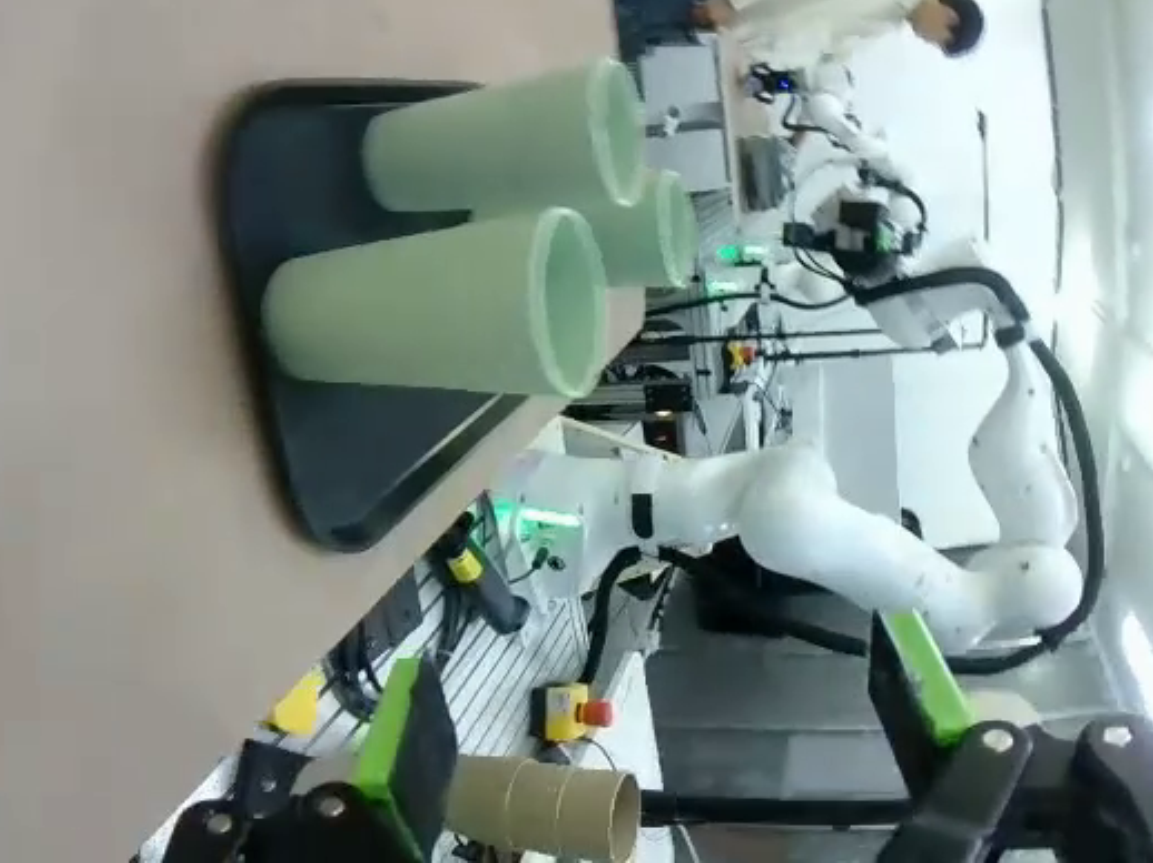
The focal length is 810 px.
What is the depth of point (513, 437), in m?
0.663
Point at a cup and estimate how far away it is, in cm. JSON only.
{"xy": [490, 305], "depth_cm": 32.0}
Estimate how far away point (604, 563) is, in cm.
93.2
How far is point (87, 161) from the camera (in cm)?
25.0
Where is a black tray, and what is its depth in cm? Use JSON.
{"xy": [357, 450], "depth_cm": 44.0}
